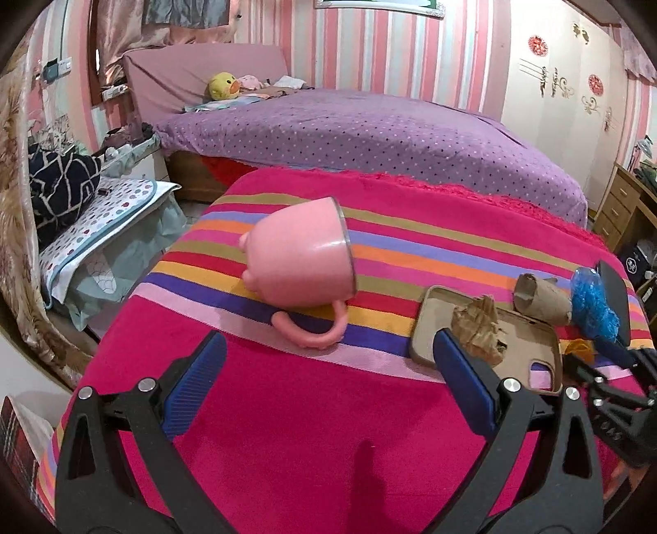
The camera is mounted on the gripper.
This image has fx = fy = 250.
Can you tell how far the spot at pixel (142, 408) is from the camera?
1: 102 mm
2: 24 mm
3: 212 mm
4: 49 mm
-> 4
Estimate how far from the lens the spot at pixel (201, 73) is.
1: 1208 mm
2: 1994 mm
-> 1
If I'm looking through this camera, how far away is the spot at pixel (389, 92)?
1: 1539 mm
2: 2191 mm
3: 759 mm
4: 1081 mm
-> 2
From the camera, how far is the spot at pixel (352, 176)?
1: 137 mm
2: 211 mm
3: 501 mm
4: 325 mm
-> 4
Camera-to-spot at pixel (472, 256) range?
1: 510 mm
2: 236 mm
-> 2
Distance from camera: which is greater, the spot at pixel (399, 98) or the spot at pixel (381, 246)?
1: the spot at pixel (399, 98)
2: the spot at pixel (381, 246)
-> 1
